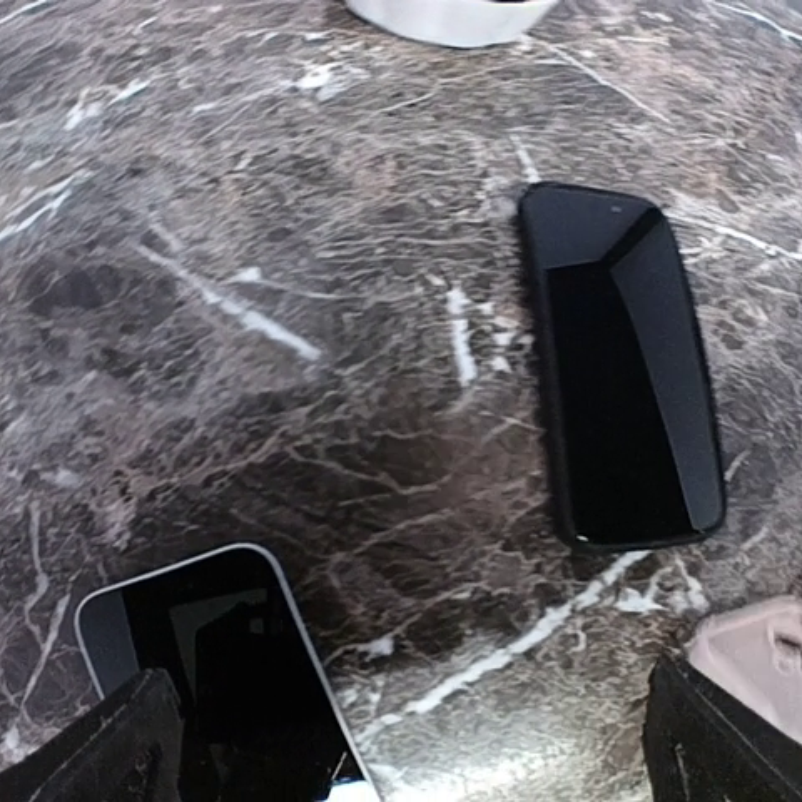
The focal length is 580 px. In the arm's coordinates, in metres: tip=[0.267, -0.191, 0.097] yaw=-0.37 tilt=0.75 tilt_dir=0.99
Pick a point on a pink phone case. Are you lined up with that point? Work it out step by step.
Pink phone case: pixel (776, 652)
Where the gripper would land if lowered vertically: (360, 651)
Error right in the picture ≈ 0.167 m
Error up in the picture ≈ -0.019 m
Picture right, in the arm's axes = (cos(yaw), sin(yaw)) = (cos(-0.37), sin(-0.37)) = (0.932, -0.362)
Picture up, in the arm's axes = (-sin(yaw), cos(yaw)) = (0.362, 0.932)
Move = error right × picture right + error up × picture up = 0.167 × (0.932, -0.362) + (-0.019) × (0.362, 0.932) = (0.149, -0.078) m
Target = tip + move = (0.267, -0.191) + (0.149, -0.078) = (0.416, -0.269) m
Distance to move = √(0.149² + (-0.078)²) = 0.168 m
Lined up (within 0.02 m)? 0.168 ≥ 0.02, so no
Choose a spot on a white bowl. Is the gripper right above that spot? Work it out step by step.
White bowl: pixel (453, 24)
Where the gripper would land if lowered vertically: (360, 651)
Error right in the picture ≈ 0.037 m
Error up in the picture ≈ 0.272 m
Picture right, in the arm's axes = (cos(yaw), sin(yaw)) = (cos(-0.37), sin(-0.37)) = (0.932, -0.362)
Picture up, in the arm's axes = (-sin(yaw), cos(yaw)) = (0.362, 0.932)
Move = error right × picture right + error up × picture up = 0.037 × (0.932, -0.362) + 0.272 × (0.362, 0.932) = (0.133, 0.240) m
Target = tip + move = (0.267, -0.191) + (0.133, 0.240) = (0.400, 0.049) m
Distance to move = √(0.133² + 0.240²) = 0.274 m
Lined up (within 0.02 m)? 0.274 ≥ 0.02, so no
